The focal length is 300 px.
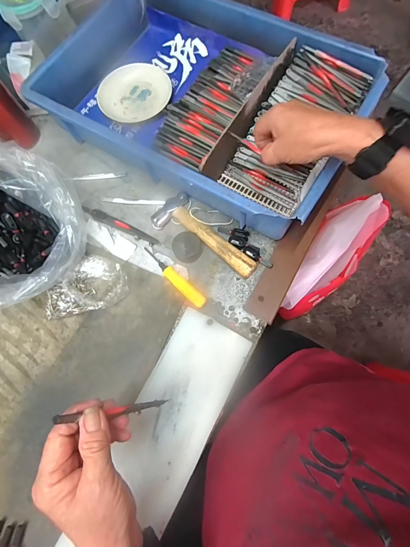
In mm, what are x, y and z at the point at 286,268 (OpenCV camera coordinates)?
(109, -6, 406)

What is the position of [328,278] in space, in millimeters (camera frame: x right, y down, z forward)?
(364, 14, 887)

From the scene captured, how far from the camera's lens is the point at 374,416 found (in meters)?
0.22

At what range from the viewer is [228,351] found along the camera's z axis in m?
0.37

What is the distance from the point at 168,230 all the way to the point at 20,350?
9.87 inches

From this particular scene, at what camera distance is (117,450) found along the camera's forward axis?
33.7cm

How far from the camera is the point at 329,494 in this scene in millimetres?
202

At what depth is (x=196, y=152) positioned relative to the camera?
43.6 cm

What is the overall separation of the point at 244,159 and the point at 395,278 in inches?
35.46

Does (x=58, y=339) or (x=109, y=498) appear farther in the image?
(x=58, y=339)

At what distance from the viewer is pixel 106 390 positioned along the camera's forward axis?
0.37m

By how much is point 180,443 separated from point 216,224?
27.6 cm

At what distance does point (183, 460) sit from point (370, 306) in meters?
0.92

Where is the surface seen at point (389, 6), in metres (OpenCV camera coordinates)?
(0.855, -1.238, 1.397)

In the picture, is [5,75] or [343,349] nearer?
[5,75]

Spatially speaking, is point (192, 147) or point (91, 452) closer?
point (91, 452)

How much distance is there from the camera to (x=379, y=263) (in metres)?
1.08

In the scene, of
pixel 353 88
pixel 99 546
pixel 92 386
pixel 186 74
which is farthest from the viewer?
pixel 186 74

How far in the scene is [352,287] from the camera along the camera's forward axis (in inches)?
40.89

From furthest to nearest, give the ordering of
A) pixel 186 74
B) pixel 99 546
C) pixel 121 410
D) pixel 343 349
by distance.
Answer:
1. pixel 343 349
2. pixel 186 74
3. pixel 121 410
4. pixel 99 546

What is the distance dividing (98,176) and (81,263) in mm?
145

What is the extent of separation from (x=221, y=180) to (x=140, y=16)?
337 mm

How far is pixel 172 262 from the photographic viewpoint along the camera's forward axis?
1.361ft
